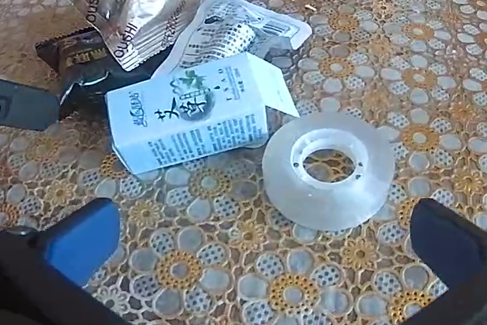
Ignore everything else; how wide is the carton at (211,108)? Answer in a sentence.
I'd put it at 4.0 cm.
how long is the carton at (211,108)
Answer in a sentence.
That's around 8.4 cm.
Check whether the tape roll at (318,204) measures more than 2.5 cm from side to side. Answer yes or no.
Yes
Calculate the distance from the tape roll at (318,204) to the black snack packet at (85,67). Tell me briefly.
Roughly 13.6 cm.
